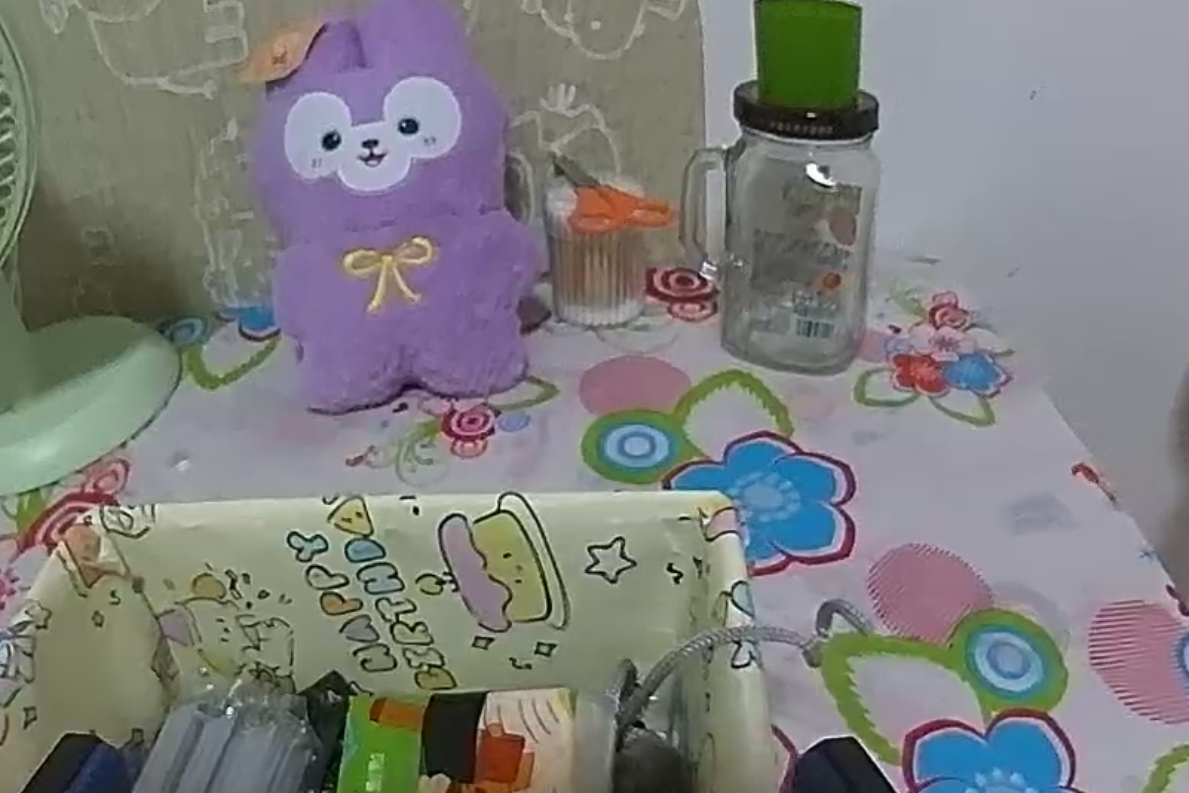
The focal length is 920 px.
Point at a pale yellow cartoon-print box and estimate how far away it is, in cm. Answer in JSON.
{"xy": [405, 581], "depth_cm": 26.4}
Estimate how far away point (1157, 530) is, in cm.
67.8
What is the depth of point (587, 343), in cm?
49.2
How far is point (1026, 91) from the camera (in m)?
0.463
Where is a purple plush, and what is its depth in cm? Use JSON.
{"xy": [391, 224], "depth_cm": 42.6}
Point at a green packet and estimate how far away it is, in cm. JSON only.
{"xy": [465, 789], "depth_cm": 20.3}
